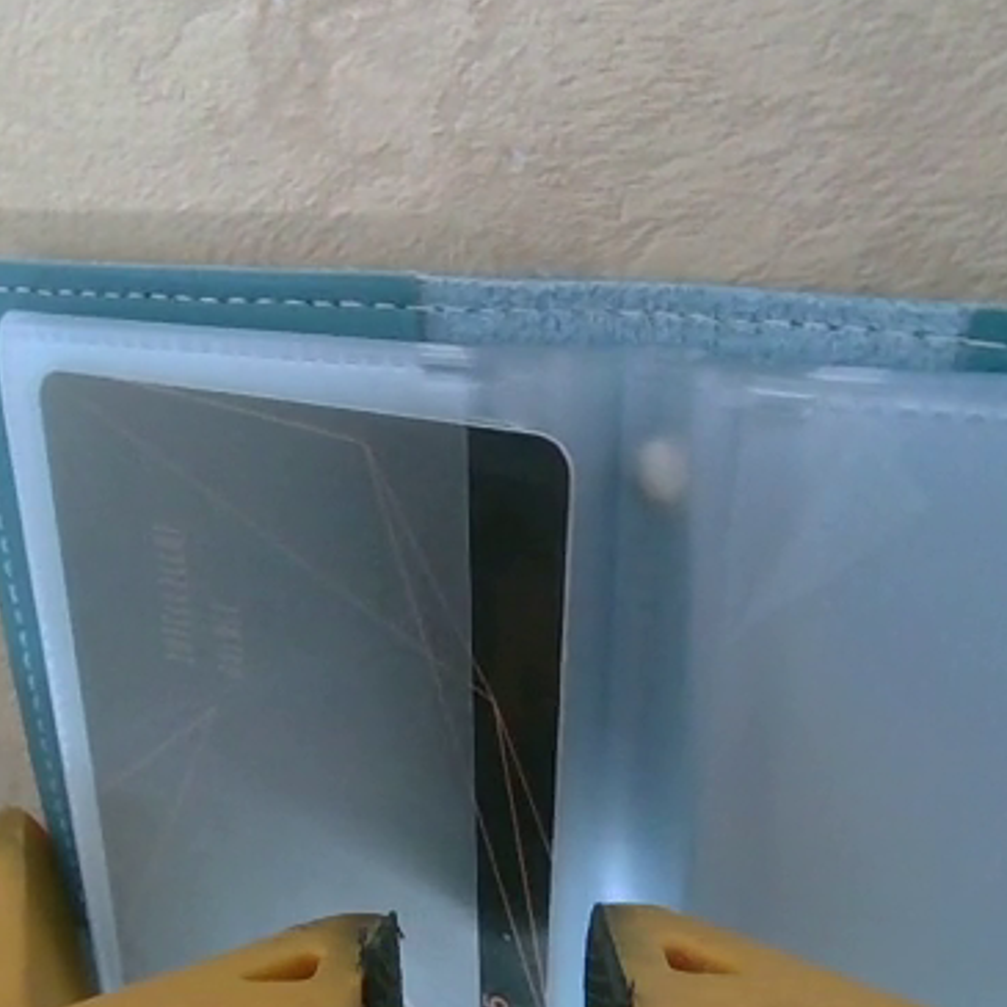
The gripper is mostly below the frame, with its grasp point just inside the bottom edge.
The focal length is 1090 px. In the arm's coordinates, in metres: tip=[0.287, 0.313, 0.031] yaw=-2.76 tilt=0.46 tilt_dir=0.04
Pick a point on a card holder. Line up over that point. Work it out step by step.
Card holder: at (944, 677)
Spot straight below the gripper: (529, 911)
Offset right in the picture ≈ 0.032 m
Offset up in the picture ≈ 0.026 m
Picture right, in the arm's axes = (cos(yaw), sin(yaw)) = (cos(-2.76), sin(-2.76)) = (-0.928, -0.372)
Picture up, in the arm's axes = (-sin(yaw), cos(yaw)) = (0.372, -0.928)
Move = offset right × picture right + offset up × picture up = 0.032 × (-0.928, -0.372) + 0.026 × (0.372, -0.928) = (-0.020, -0.036) m
Goal = tip + move = (0.287, 0.313) + (-0.020, -0.036) = (0.267, 0.277) m
Distance to move = √((-0.020)² + (-0.036)²) = 0.041 m
Lined up to begin with (within 0.02 m)? 0.041 ≥ 0.02, so no
